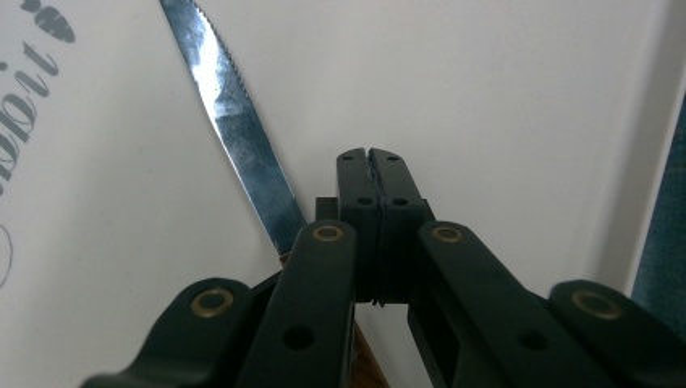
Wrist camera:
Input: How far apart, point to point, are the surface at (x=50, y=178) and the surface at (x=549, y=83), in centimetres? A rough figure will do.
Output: 18cm or so.
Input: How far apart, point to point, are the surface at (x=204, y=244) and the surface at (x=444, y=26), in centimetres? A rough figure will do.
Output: 12cm or so.
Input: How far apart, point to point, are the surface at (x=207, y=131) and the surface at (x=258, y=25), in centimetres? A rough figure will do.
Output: 4cm or so.
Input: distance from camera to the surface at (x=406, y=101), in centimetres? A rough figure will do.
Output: Approximately 13cm.
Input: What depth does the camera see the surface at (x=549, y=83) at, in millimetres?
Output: 134mm from the camera.
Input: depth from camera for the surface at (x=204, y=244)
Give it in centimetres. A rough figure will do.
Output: Estimated at 12cm.
